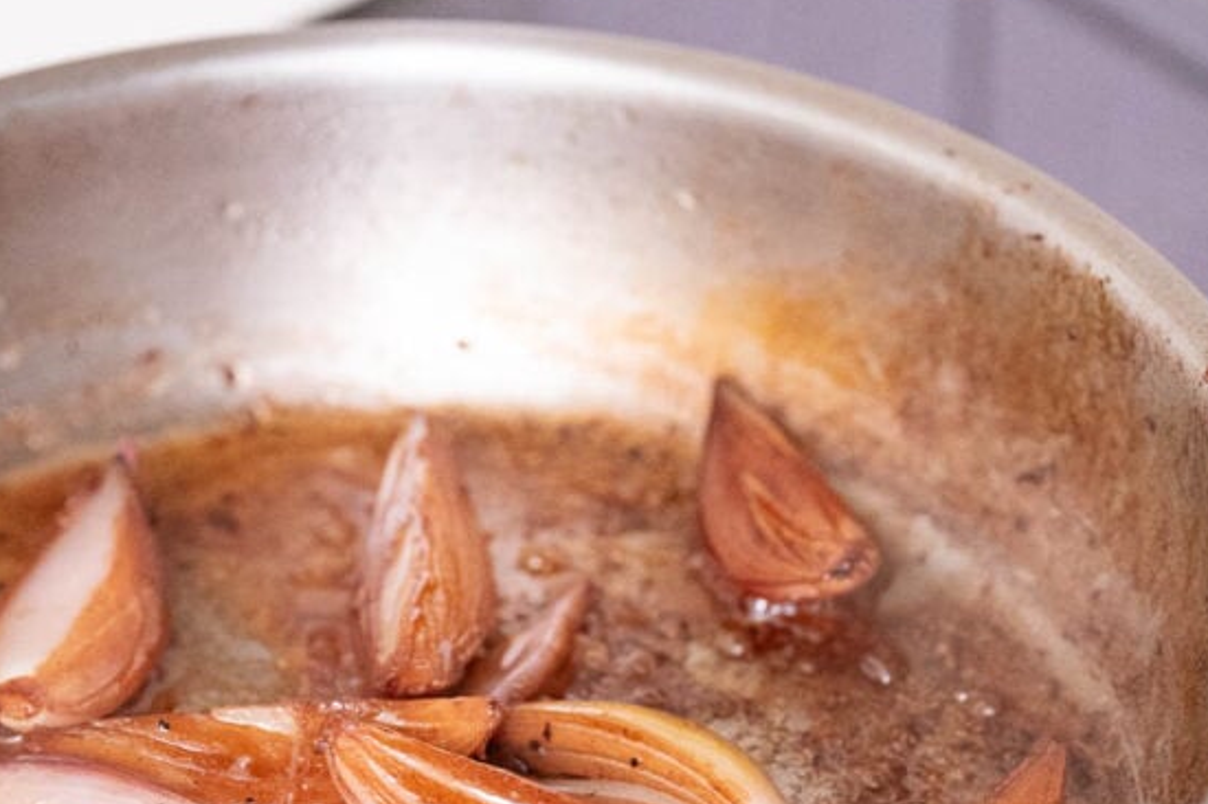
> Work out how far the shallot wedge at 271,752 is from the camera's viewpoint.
0.576 m
